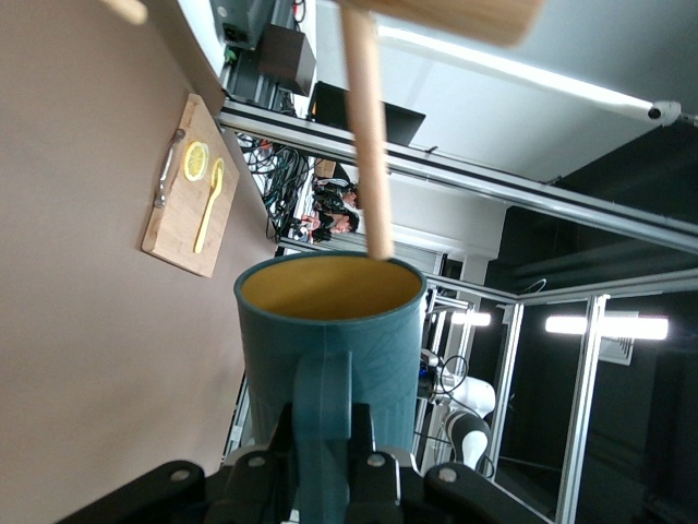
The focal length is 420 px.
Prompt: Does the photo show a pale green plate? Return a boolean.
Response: false

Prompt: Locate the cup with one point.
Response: (274, 349)

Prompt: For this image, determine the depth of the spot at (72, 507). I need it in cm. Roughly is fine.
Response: 54 centimeters

